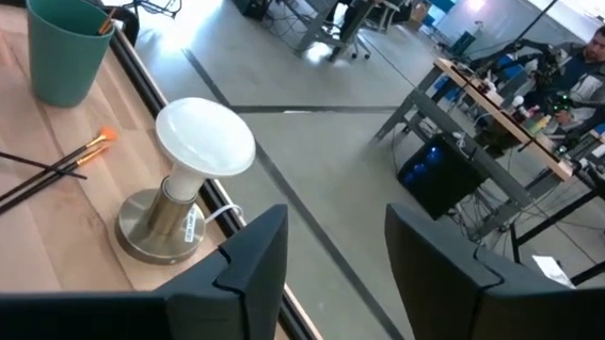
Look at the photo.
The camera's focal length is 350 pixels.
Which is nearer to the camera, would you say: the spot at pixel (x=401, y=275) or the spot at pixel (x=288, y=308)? spot at pixel (x=401, y=275)
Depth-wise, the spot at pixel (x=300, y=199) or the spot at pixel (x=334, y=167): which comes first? spot at pixel (x=300, y=199)
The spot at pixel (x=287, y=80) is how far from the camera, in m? 2.94
